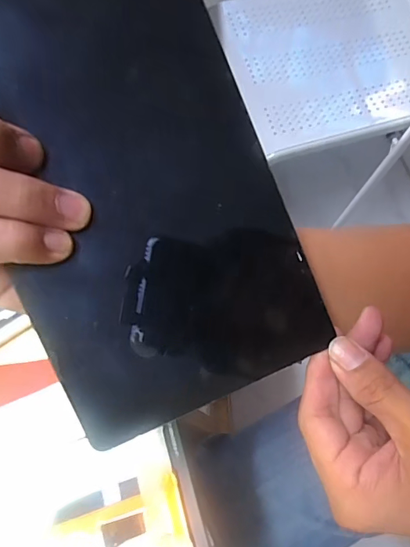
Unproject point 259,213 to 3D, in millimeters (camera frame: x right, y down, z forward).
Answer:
(28, -26, 205)

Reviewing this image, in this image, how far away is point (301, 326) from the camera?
19.8 cm

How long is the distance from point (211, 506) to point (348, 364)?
0.709ft

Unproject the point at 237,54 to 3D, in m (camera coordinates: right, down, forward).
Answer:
(0.070, -0.358, 0.786)

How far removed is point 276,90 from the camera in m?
0.75

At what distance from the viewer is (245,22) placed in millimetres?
815

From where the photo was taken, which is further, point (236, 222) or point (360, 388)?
point (236, 222)

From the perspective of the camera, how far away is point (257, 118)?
72.7cm

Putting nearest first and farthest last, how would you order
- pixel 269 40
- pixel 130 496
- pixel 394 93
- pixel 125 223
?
pixel 125 223, pixel 130 496, pixel 394 93, pixel 269 40

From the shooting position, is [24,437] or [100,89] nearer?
[100,89]

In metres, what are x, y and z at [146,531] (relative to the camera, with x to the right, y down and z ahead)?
(-0.030, 0.142, 0.229)

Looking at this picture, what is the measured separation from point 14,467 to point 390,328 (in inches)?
9.96

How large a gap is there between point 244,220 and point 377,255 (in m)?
0.12

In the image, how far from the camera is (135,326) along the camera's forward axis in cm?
19.4

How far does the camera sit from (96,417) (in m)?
0.18

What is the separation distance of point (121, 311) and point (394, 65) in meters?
0.77

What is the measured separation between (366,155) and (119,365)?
1052mm

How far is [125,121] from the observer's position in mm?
207

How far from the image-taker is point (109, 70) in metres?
0.21

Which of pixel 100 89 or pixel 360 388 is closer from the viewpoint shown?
pixel 360 388

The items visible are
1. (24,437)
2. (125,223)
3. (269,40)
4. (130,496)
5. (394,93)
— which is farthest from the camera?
(269,40)

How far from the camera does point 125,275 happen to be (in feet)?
0.65

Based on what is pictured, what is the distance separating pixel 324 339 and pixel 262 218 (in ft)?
0.21
